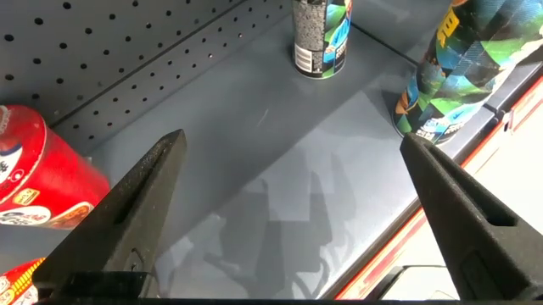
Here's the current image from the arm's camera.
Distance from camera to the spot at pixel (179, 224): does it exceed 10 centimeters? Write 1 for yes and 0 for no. 1
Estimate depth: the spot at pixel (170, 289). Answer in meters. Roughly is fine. approx. 0.24 meters
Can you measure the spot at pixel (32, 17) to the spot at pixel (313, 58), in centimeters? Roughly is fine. approx. 24 centimeters
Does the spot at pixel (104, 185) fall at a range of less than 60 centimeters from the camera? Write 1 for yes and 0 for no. 1
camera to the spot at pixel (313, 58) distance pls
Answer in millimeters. approx. 302 millimeters
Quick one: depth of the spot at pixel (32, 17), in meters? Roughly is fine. approx. 0.20 meters
